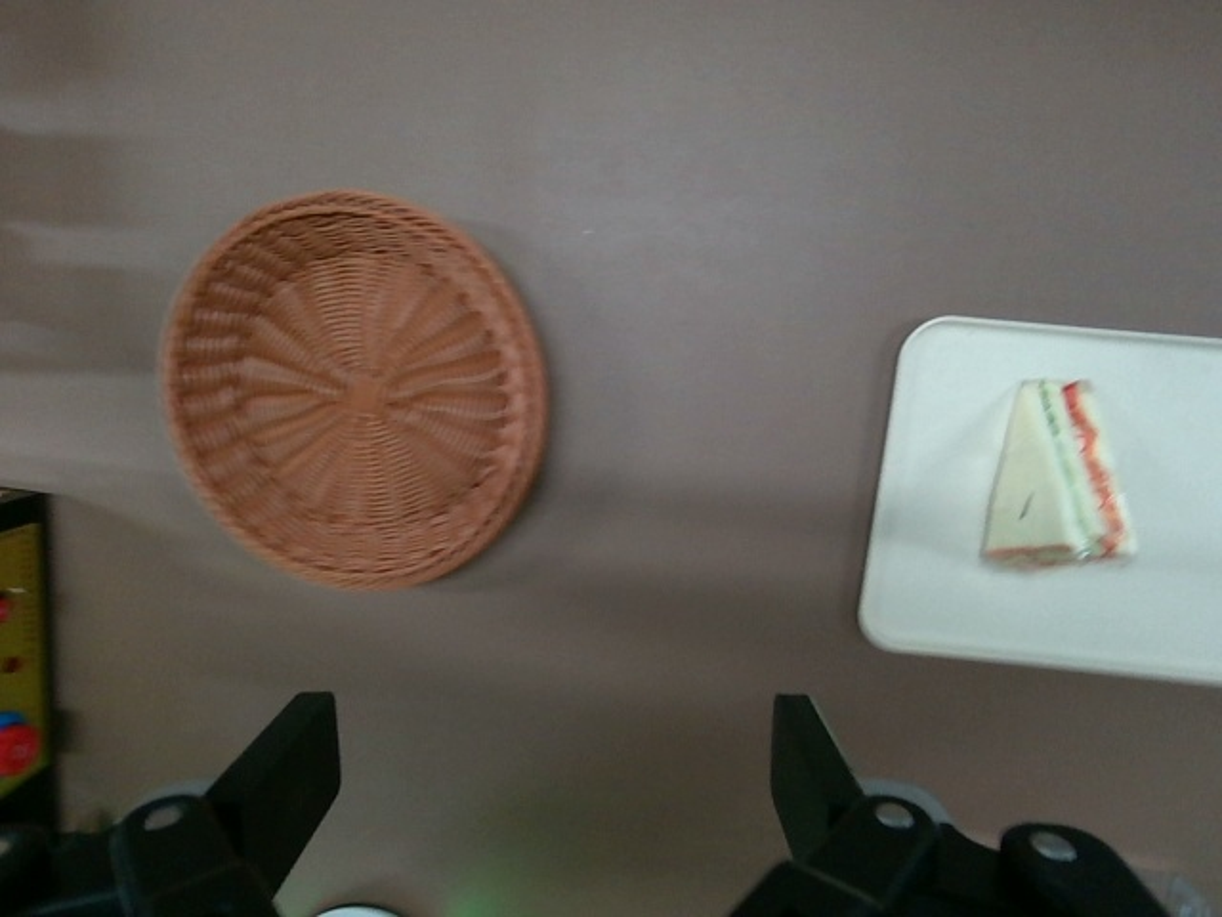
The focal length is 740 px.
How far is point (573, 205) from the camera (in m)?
0.557
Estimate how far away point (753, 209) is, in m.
0.548
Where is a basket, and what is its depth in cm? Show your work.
Pixel: (354, 386)
Endpoints: (307, 198), (404, 585)
Size in pixels = sqrt((404 - 307)^2 + (585 - 198)^2) = 399 px
True size: about 28.9 cm
Distance from the camera = focal length * true size / size in pixels = 740 * 28.9 / 399 = 53.6 cm
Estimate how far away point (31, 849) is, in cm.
9.9
